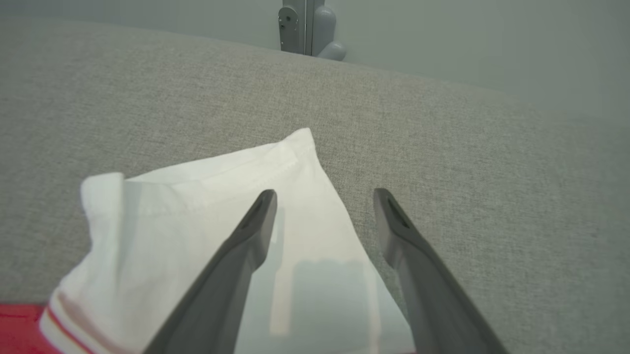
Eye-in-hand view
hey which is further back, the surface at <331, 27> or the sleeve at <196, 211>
The surface at <331, 27>.
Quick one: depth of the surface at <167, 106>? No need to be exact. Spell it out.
Fifteen centimetres.
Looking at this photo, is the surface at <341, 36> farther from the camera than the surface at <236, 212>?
Yes.
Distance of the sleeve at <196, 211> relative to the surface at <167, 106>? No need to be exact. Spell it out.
Eight centimetres.
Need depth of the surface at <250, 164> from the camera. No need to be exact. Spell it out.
Fourteen centimetres.
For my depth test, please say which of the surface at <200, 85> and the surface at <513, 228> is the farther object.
The surface at <200, 85>.
